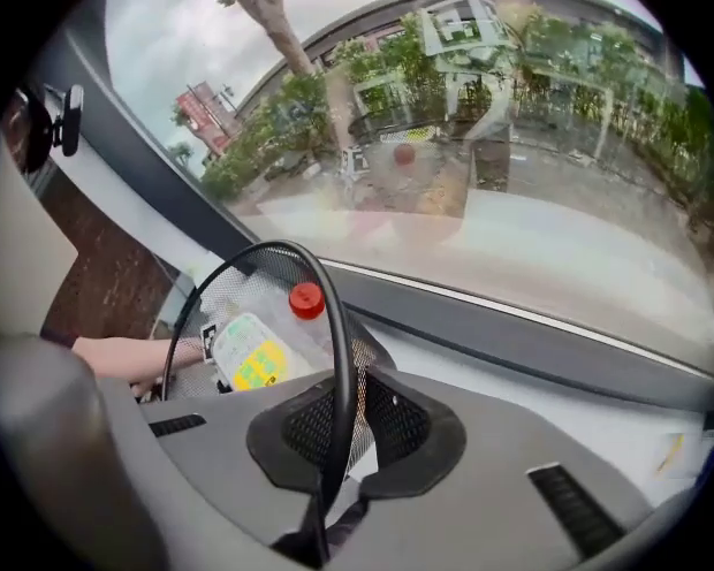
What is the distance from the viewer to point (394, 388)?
0.081 metres

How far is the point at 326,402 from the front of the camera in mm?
80

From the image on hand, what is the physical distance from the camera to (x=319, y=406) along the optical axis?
7.6cm

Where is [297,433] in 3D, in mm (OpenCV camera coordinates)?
(-27, 67, 63)

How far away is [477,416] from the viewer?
51 mm

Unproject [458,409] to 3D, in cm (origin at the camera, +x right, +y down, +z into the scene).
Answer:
(4.3, 5.2, 5.8)

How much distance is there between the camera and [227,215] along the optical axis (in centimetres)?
47.2

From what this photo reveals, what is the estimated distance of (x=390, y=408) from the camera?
0.082 metres

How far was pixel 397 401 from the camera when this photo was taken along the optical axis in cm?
7.8

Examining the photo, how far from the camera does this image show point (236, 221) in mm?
504

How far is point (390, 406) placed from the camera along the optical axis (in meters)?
0.082
